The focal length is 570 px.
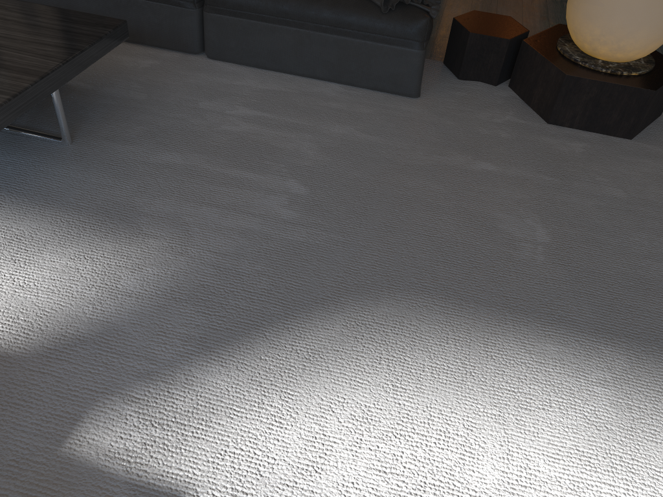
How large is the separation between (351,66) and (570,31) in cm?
96

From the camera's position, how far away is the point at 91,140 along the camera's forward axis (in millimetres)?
2118

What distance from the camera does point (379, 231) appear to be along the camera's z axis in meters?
1.88

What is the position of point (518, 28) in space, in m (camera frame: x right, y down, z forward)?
(0.89, -1.05, 2.73)

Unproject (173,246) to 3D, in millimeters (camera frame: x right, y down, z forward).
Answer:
(-481, -5, 1745)

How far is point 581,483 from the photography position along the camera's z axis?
1.28 metres

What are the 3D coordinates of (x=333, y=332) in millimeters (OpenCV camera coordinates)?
(6, 226, 1549)

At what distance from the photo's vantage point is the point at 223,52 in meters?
2.68

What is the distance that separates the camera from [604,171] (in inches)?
89.4

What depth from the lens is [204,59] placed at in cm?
272

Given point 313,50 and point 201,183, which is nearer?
point 201,183

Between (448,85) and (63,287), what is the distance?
76.8 inches

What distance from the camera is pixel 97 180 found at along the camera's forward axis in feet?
6.39

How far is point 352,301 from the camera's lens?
5.38ft

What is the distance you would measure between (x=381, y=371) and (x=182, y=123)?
4.43ft

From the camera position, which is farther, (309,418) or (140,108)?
(140,108)

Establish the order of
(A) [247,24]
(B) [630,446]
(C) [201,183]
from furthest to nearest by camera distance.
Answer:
(A) [247,24], (C) [201,183], (B) [630,446]

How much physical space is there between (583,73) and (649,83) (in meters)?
0.27

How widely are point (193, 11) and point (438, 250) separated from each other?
1.65 meters

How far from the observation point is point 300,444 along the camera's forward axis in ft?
4.25

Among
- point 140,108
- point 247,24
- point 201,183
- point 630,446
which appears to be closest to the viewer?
point 630,446

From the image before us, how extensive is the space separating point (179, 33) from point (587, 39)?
5.94ft
